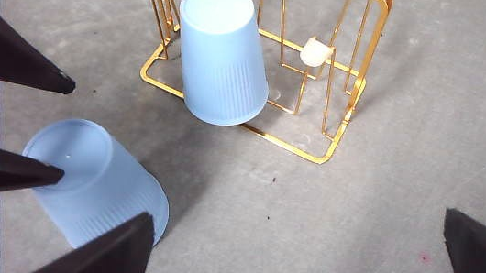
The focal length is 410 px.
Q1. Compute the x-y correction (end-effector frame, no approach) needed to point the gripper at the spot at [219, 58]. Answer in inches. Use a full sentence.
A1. In the plane normal to the approach direction, the tool must move to align with the spot at [219, 58] by 2.5 in to the left and 0.2 in up.

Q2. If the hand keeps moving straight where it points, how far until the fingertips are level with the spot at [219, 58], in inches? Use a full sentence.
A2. Along the tool axis, the spot at [219, 58] sits beyond the tool tip by 8.5 in.

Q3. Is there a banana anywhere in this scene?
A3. No, there is no banana in view.

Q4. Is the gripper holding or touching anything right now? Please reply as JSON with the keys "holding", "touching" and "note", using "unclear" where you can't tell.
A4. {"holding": "unclear", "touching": "unclear", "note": "A dark finger overlaps the light blue cup on the left in the view, but it is not clear whether they are in contact."}

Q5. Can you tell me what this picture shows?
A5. Two light blue ribbed cups, one by a gold-coloured wire rack and one at the left, are seen on a grey surface with dark gripper parts around the edges.

